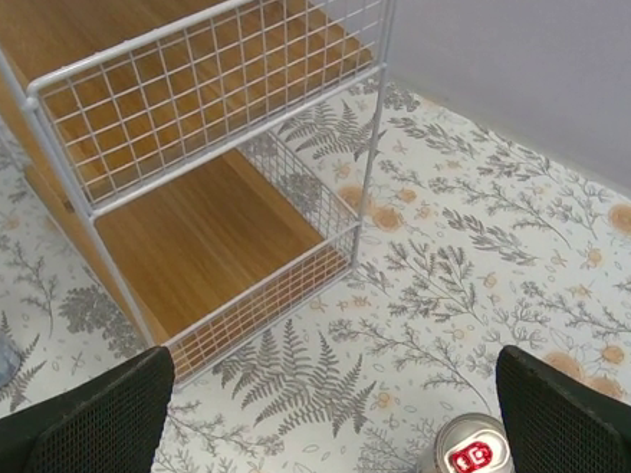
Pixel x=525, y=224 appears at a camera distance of 58.0 cm.
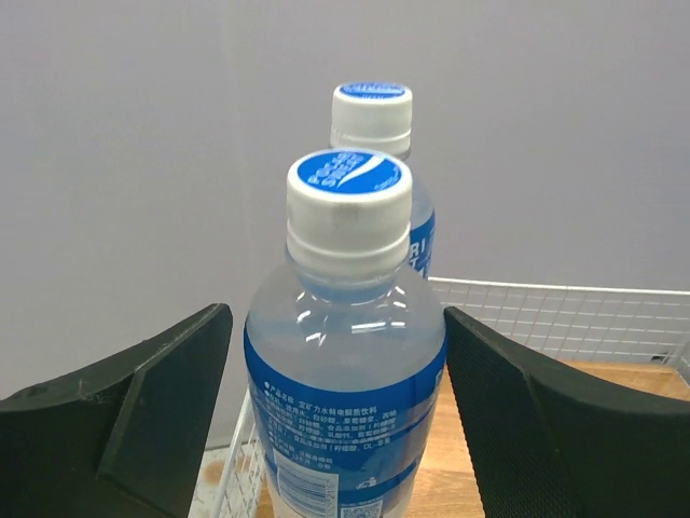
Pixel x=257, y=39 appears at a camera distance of 38.7 cm.
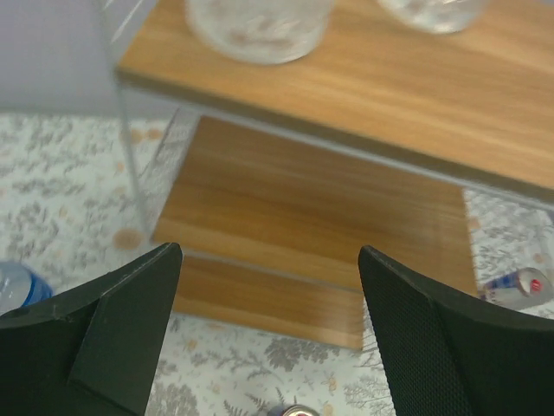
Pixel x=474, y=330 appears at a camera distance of 6.3 cm.
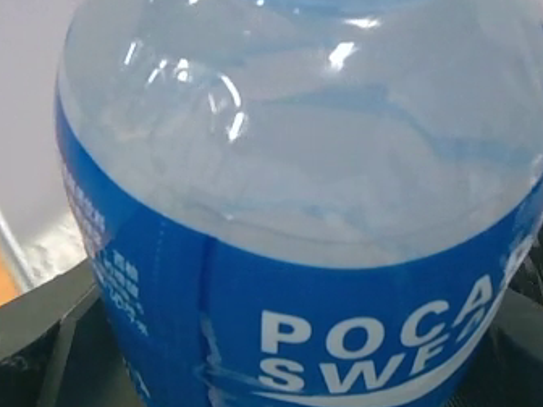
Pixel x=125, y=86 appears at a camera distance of 6.5 cm.
